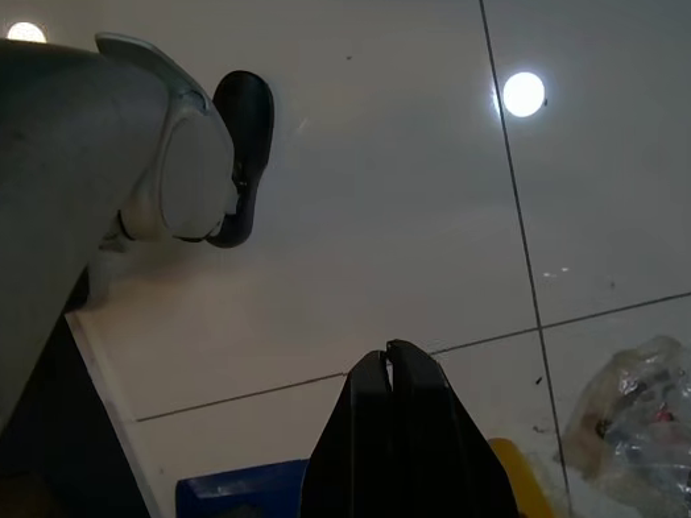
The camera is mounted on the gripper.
From the viewpoint of this photo, the spot at pixel (201, 434) is 0.709 m away.
In camera coordinates, the spot at pixel (157, 119) has a depth of 0.238 m.
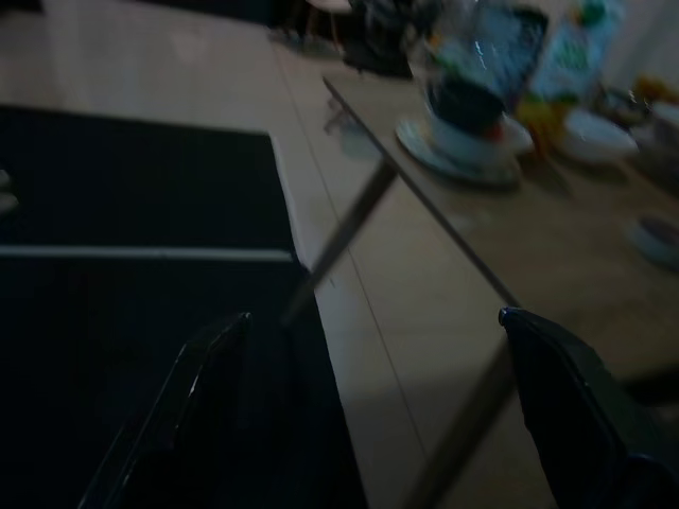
From the viewpoint of this photo, the spot at pixel (553, 260) is 0.500 m away.
In camera coordinates, the spot at pixel (410, 163) has a depth of 0.611 m.
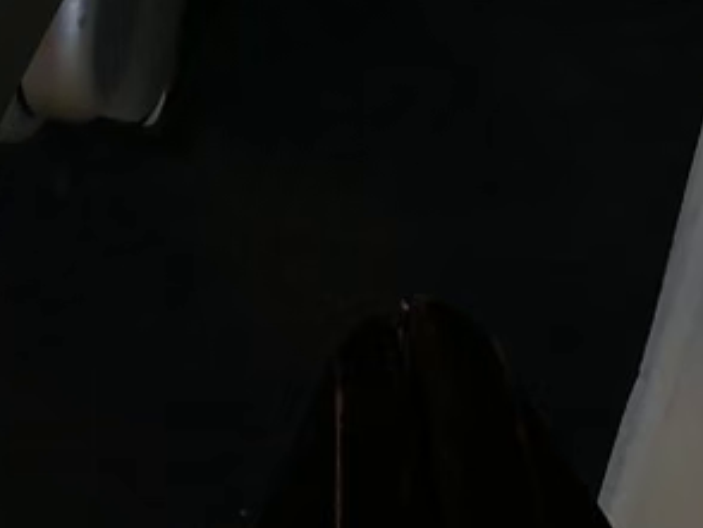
From the viewpoint of this photo, the spot at pixel (625, 354) is 0.642 m away.
In camera coordinates, the spot at pixel (517, 8) has a depth of 0.559 m.
